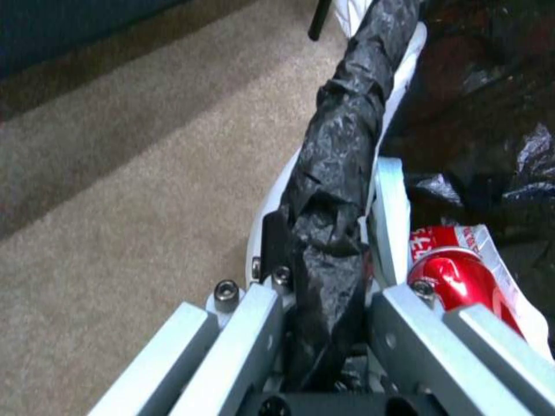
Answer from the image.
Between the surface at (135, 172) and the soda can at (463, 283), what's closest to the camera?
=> the soda can at (463, 283)
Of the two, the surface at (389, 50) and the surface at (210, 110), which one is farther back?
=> the surface at (210, 110)
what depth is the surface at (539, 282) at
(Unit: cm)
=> 19.6 centimeters
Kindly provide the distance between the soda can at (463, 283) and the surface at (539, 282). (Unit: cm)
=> 8.1 centimeters
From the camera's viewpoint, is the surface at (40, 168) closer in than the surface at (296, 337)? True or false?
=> false
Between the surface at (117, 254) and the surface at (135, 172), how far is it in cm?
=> 9.8 centimeters
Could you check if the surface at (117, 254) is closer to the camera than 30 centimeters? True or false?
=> false
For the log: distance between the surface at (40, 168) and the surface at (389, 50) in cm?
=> 46.5 centimeters
